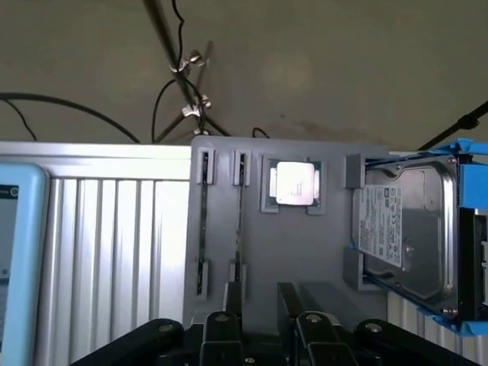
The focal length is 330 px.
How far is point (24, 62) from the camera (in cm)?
121.0
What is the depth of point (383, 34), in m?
1.274
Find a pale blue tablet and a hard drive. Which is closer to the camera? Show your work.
Pale blue tablet: pixel (6, 195), depth ≈ 31.0 cm
Hard drive: pixel (421, 241), depth ≈ 21.9 cm
Depths: 21.9 < 31.0
Answer: hard drive
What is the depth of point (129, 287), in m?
0.340
